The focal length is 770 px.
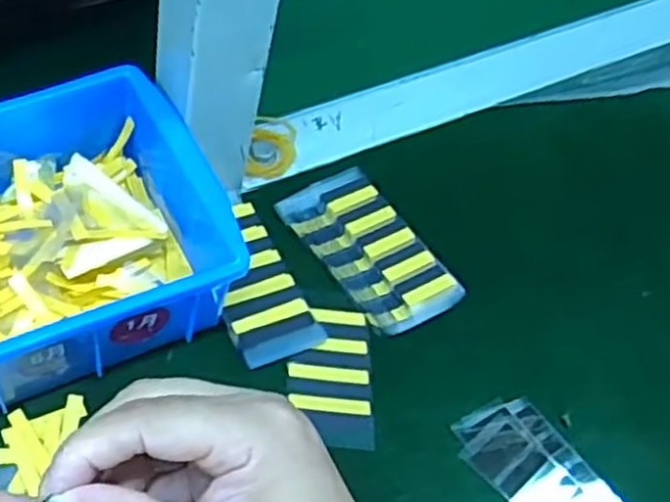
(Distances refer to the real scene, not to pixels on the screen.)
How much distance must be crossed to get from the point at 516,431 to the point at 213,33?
235 mm

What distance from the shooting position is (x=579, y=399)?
0.41m

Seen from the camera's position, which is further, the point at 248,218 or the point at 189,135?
the point at 248,218

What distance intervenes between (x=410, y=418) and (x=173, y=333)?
124mm

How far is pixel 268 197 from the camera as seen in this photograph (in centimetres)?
44.3

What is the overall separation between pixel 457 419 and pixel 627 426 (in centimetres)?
8.5

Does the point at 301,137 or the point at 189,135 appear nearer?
the point at 189,135

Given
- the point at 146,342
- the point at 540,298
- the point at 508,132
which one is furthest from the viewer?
the point at 508,132

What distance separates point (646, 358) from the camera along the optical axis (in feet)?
1.44

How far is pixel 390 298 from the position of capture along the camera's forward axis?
41.1 centimetres

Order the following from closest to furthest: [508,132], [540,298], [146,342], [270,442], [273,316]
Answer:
1. [270,442]
2. [146,342]
3. [273,316]
4. [540,298]
5. [508,132]

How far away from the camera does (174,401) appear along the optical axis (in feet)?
0.74

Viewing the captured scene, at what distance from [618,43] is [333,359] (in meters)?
0.34

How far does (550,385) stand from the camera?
0.42 meters

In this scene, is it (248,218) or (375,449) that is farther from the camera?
(248,218)

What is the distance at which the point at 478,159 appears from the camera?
0.51 m

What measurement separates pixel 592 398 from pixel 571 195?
0.446 ft

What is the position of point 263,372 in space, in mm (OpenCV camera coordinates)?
(-36, 59, 374)

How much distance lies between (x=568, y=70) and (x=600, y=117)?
0.04 metres

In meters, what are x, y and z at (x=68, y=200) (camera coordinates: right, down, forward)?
(-0.138, -0.027, 0.386)

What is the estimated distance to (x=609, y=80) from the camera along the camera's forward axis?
0.57 meters

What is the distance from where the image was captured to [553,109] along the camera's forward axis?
54.3 cm

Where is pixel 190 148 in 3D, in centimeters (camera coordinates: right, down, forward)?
(-6.9, -4.9, 36.3)
